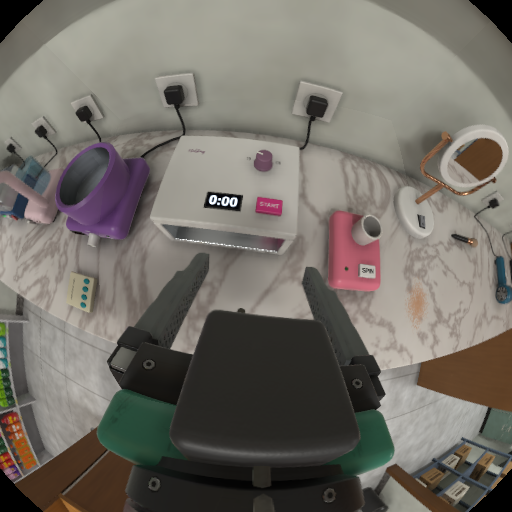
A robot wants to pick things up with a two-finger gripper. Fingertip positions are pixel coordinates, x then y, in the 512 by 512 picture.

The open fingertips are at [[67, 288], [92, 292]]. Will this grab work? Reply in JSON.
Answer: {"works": false, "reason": "finger_hits_object"}

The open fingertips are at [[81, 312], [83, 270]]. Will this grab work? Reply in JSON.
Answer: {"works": true}

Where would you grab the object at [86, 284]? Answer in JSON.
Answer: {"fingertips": [[77, 311], [86, 271]]}

